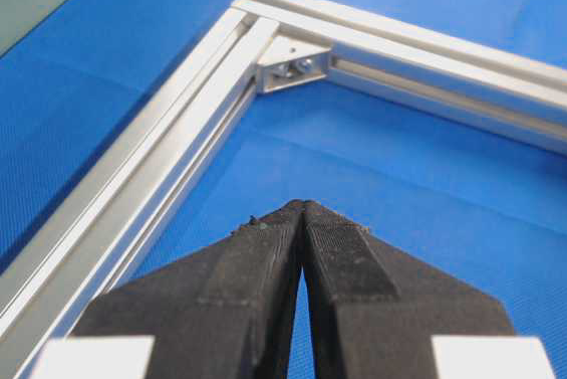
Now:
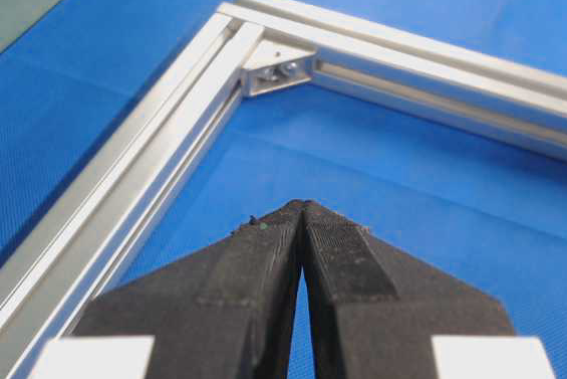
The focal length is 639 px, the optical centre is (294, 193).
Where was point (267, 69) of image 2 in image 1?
[282, 65]
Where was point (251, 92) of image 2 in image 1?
[265, 89]
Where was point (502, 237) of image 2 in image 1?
[523, 241]
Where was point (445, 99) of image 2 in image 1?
[464, 97]
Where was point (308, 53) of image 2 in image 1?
[324, 50]
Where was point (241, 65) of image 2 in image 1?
[255, 61]
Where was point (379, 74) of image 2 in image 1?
[397, 72]
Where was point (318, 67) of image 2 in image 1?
[334, 64]
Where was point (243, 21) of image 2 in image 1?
[258, 16]
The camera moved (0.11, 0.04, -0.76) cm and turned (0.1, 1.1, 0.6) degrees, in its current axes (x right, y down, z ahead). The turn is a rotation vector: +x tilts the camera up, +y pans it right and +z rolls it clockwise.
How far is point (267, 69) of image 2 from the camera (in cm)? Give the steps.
Same point in image 1: (282, 65)
Lens distortion: small
Without the rotation = (282, 65) rotated by (-0.1, -1.1, -0.6) degrees = (268, 66)
Parallax in y = 66 - 69 = -3 px, too small to triangulate
Depth by eye ≈ 32.6 cm
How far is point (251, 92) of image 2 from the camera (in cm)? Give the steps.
Same point in image 1: (265, 89)
Lens distortion: small
Without the rotation = (265, 89) rotated by (-0.1, -1.1, -0.6) degrees = (252, 90)
Parallax in y = 90 - 92 = -2 px, too small to triangulate
Depth by eye ≈ 33.1 cm
